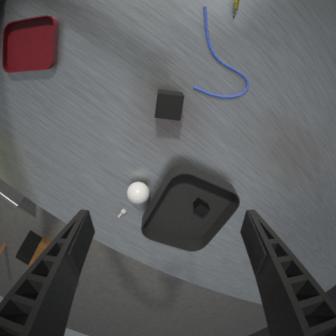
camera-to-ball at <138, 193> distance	38 cm
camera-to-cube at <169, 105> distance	31 cm
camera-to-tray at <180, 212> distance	45 cm
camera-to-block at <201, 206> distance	42 cm
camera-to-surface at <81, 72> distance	31 cm
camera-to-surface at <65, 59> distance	30 cm
